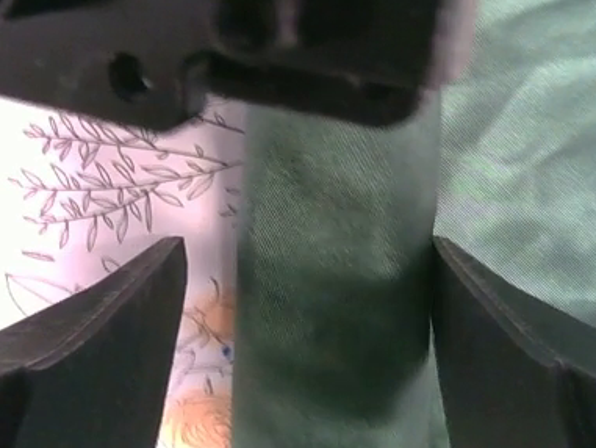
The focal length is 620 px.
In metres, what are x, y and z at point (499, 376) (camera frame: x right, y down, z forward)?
(0.030, 0.023, 0.094)

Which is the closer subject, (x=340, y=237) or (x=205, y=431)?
(x=340, y=237)

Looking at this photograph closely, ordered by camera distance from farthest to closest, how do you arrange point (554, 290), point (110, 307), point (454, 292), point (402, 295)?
point (554, 290)
point (402, 295)
point (454, 292)
point (110, 307)

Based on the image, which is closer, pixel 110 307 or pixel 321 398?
pixel 110 307

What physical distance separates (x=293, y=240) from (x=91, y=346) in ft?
0.196

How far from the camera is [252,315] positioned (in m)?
0.151

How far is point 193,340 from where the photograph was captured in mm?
173

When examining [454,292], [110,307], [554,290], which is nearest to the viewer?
[110,307]

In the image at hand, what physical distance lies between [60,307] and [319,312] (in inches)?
2.45

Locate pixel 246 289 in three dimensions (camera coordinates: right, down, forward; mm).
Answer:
(-12, 15, 150)

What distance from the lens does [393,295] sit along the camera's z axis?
142mm

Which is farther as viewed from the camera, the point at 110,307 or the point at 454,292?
the point at 454,292

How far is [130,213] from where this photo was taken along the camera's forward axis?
156mm

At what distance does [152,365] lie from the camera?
0.402 feet

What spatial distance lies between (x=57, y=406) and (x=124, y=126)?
1.76 inches

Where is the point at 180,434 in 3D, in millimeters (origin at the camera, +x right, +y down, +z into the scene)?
(-34, 62, 186)

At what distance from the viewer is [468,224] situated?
17.0 centimetres

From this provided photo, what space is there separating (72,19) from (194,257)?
12.2 centimetres

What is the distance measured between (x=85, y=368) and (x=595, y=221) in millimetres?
146

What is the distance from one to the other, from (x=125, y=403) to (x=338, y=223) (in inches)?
2.24

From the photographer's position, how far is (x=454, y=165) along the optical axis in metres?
0.161

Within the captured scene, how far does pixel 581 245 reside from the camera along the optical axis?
177mm

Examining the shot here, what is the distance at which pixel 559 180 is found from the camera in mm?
168
